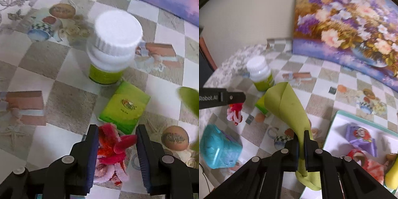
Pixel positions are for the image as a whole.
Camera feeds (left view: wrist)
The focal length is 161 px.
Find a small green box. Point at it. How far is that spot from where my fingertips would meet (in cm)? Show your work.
Where the fingertips would meet: at (115, 130), depth ≈ 13.1 cm
Small green box: at (124, 107), depth ≈ 20.7 cm
Ahead = object depth − fingertip depth = 20.7 − 13.1 = 7.6 cm
Right of the fingertips ≈ 1.1 cm
Down from the fingertips ≈ -1.0 cm
Distance = √(ahead² + right² + down²) = √(7.6² + 1.1² + (-1.0)²) = 7.7 cm
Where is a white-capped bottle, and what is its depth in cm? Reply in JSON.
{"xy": [113, 43], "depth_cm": 14.3}
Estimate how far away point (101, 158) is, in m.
0.120
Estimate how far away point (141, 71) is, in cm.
25.9
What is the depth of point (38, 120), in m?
0.198
